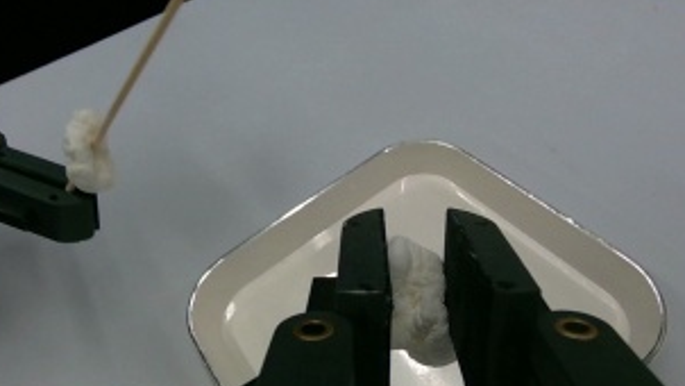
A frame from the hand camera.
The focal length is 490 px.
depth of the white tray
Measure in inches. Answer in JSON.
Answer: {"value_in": 10.1}
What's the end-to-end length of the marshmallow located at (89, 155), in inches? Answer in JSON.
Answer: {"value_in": 1.1}
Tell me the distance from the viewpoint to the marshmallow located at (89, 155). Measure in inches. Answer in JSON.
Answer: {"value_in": 6.6}
